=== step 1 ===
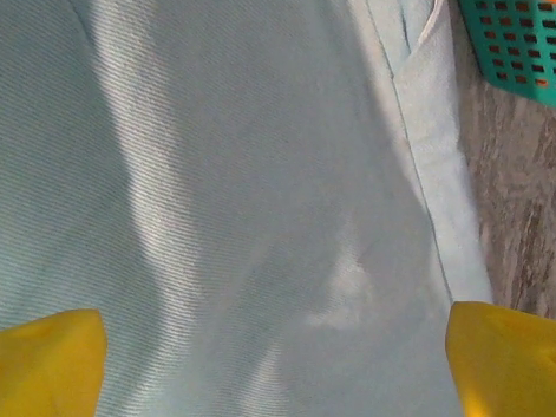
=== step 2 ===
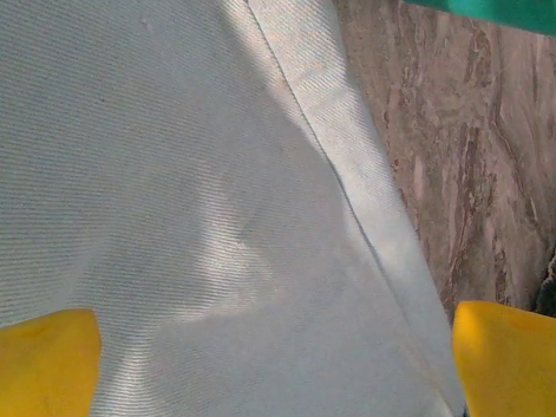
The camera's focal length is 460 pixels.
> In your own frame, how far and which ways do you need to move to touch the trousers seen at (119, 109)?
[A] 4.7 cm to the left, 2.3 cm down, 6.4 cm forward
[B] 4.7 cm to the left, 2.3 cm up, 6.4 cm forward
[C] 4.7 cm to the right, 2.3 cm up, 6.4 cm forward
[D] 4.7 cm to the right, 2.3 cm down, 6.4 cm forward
B
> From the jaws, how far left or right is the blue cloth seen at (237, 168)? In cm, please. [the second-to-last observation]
1.2 cm to the left
